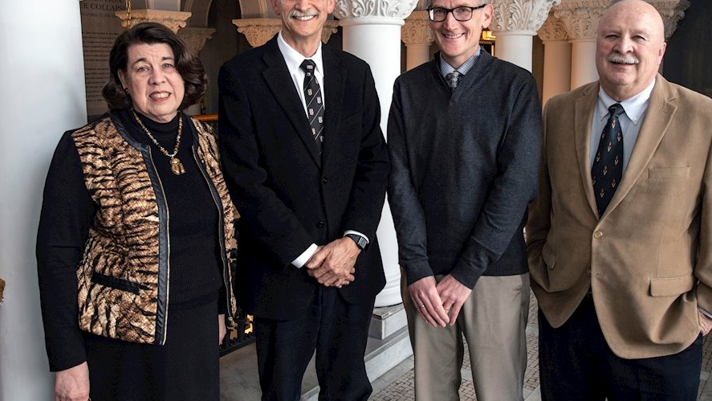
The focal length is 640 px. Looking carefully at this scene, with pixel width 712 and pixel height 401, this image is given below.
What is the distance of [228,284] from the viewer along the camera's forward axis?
2.03 m

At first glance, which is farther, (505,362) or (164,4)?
(164,4)

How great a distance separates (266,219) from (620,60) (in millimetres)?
1150

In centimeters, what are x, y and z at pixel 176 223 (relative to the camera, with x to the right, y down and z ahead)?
(-51, 6, 184)

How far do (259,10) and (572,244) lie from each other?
10.0 metres

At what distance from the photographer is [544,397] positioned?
2.14 meters

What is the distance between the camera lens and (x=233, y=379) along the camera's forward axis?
9.85 ft

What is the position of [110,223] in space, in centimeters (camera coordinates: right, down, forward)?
(-68, 6, 180)

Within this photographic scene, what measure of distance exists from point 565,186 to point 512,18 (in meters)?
3.80

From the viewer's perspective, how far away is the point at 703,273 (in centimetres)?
179

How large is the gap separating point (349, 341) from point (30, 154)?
1.22 m

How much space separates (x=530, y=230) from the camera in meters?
2.18

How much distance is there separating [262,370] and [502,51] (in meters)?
4.09

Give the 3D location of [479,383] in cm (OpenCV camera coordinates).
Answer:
(42, 61, 215)

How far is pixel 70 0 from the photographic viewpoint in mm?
2109

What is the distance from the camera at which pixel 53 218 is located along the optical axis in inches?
69.1

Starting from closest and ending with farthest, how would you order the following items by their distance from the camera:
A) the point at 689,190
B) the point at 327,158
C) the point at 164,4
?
the point at 689,190, the point at 327,158, the point at 164,4

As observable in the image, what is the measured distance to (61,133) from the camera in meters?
2.12

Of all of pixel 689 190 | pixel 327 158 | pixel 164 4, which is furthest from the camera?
pixel 164 4

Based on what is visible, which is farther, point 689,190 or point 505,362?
point 505,362

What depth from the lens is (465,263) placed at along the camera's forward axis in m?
2.01

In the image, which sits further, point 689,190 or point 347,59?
point 347,59

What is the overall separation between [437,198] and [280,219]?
20.2 inches
